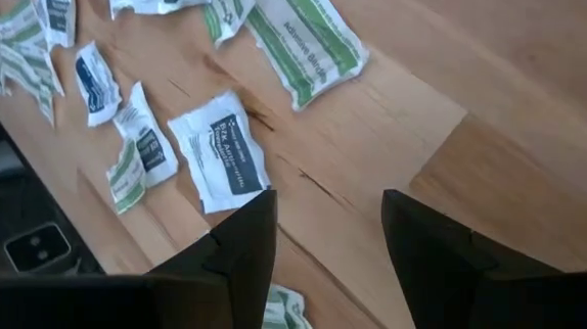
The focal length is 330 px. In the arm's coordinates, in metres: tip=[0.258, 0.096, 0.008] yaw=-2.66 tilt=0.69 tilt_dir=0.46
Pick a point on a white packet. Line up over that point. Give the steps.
White packet: at (97, 85)
Where the gripper would land: (360, 184)
Offset right in the image ≈ -0.191 m
Offset up in the image ≈ 0.019 m
Image right, in the arm's axes = (cos(yaw), sin(yaw)) = (cos(-2.66), sin(-2.66)) = (-0.886, -0.463)
Image up, in the arm's axes = (-sin(yaw), cos(yaw)) = (0.463, -0.886)
Move = offset right × image right + offset up × image up = -0.191 × (-0.886, -0.463) + 0.019 × (0.463, -0.886) = (0.178, 0.072) m
Target = tip + move = (0.258, 0.096) + (0.178, 0.072) = (0.436, 0.168) m
Length of the move = √(0.178² + 0.072²) = 0.192 m
Already lined up (within 0.02 m)? 0.192 ≥ 0.02, so no
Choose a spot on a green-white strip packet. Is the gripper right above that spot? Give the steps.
Green-white strip packet: at (318, 54)
Where the gripper would land: (360, 184)
Offset right in the image ≈ -0.018 m
Offset up in the image ≈ 0.045 m
Image right, in the arm's axes = (cos(yaw), sin(yaw)) = (cos(-2.66), sin(-2.66)) = (-0.886, -0.463)
Image up, in the arm's axes = (-sin(yaw), cos(yaw)) = (0.463, -0.886)
Move = offset right × image right + offset up × image up = -0.018 × (-0.886, -0.463) + 0.045 × (0.463, -0.886) = (0.037, -0.032) m
Target = tip + move = (0.258, 0.096) + (0.037, -0.032) = (0.295, 0.064) m
Length of the move = √(0.037² + (-0.032)²) = 0.049 m
Lined up (within 0.02 m)? 0.049 ≥ 0.02, so no
